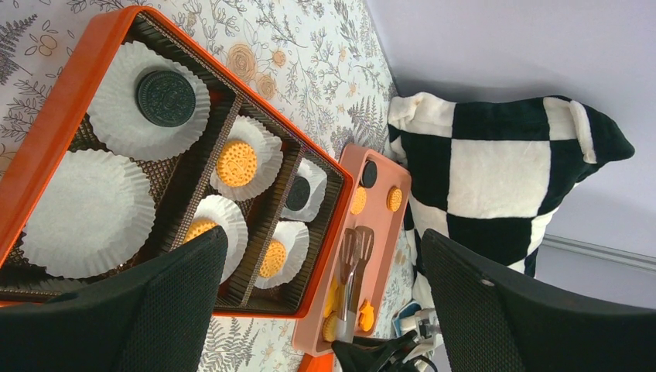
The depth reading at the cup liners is 24.7 centimeters.
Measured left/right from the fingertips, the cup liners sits 18.1 centimeters left.
